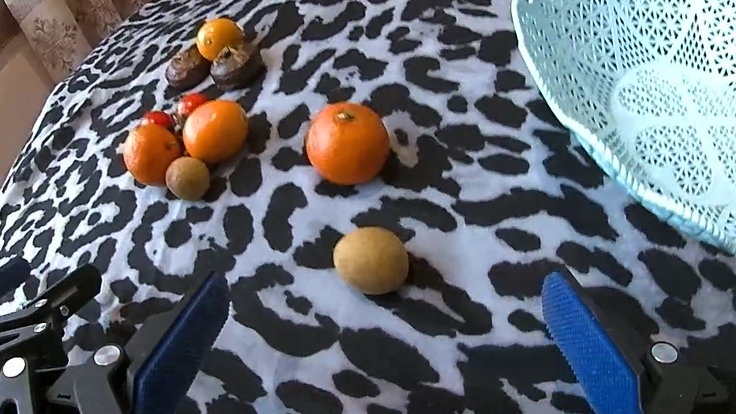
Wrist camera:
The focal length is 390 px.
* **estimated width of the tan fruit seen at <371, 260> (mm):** 28
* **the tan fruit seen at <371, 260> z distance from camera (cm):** 13.9
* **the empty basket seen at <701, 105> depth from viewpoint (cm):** 16.1
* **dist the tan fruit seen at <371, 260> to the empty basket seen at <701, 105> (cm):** 19.8
